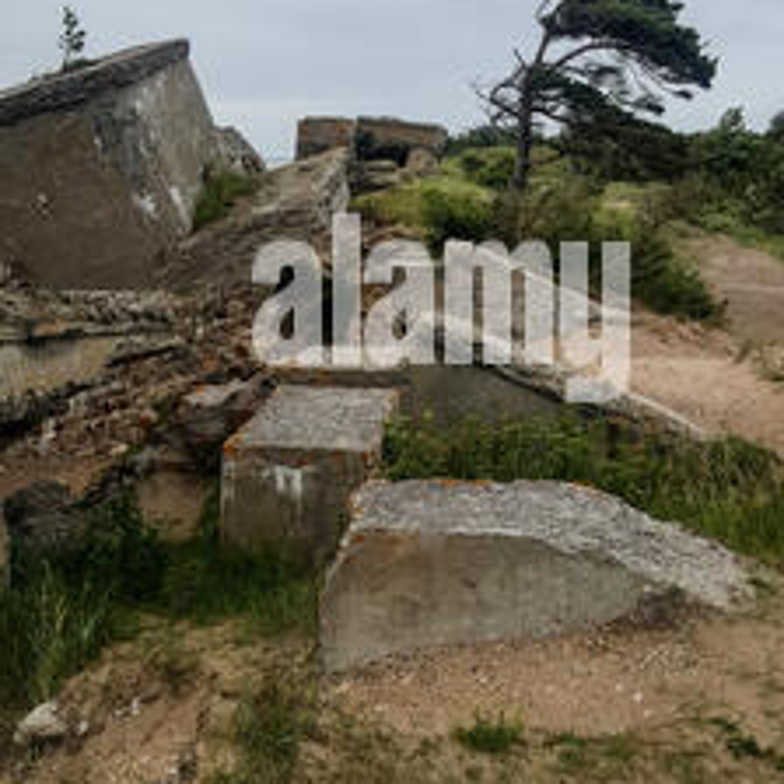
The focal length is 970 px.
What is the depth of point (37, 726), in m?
4.00
